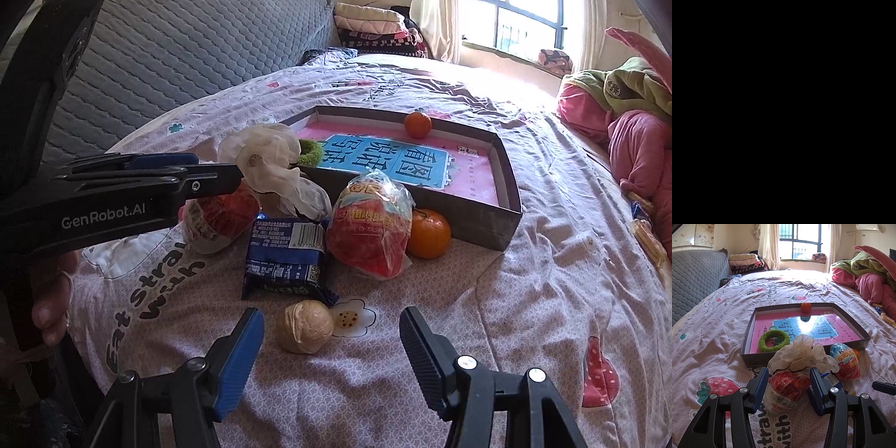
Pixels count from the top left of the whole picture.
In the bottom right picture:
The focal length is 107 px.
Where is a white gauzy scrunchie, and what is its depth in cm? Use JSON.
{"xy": [802, 354], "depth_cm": 13.1}
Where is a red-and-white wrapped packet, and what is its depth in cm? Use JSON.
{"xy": [786, 389], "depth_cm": 12.3}
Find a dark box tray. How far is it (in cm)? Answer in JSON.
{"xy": [848, 320], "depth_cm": 30.1}
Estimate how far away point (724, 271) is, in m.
1.03
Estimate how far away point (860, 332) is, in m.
0.25
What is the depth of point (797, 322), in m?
0.32
